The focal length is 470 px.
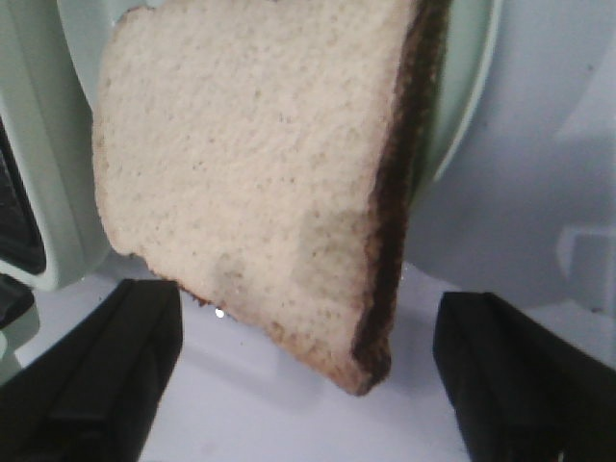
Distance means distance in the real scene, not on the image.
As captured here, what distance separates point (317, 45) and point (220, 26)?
3.9cm

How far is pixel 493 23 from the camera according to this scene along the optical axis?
0.363 feet

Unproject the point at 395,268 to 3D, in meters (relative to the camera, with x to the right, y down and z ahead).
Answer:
(0.023, 0.015, 0.124)

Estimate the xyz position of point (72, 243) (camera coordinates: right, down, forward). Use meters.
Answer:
(-0.106, 0.015, 0.214)

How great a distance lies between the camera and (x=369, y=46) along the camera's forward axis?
11.5 centimetres

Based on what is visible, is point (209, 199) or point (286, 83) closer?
point (286, 83)

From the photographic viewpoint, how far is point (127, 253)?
0.19 m

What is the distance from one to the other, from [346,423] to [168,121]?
0.15m

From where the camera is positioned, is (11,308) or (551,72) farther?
(11,308)

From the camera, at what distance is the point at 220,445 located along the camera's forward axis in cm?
29.4

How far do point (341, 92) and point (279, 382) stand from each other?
16.4 cm

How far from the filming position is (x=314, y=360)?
0.13 m

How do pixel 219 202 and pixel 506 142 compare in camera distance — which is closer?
pixel 506 142

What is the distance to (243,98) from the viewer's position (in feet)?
0.47

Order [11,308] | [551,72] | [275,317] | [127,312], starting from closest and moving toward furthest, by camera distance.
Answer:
1. [127,312]
2. [551,72]
3. [275,317]
4. [11,308]

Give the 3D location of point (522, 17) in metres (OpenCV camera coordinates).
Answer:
(0.053, -0.047, 0.118)

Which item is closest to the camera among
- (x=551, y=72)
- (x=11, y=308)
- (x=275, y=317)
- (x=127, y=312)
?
(x=127, y=312)

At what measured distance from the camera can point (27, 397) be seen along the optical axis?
0.07m

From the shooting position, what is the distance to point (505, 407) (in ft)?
0.24

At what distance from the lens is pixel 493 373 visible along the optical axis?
0.266ft

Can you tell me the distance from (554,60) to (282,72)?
6.9 centimetres

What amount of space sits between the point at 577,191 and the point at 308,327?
0.08 m

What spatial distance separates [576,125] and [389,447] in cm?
14.9
